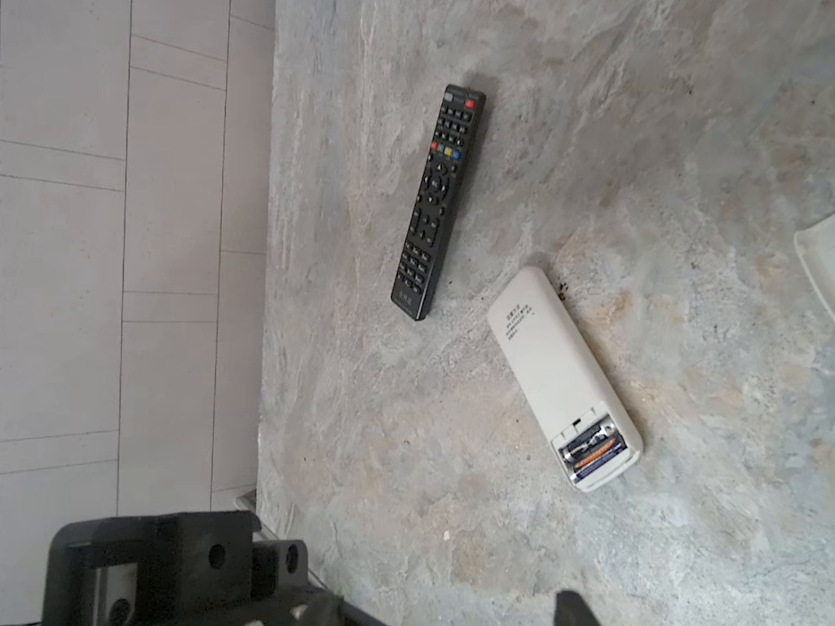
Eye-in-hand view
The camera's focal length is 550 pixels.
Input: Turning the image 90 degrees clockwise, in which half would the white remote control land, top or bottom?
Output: bottom
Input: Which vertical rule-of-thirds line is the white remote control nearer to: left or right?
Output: right
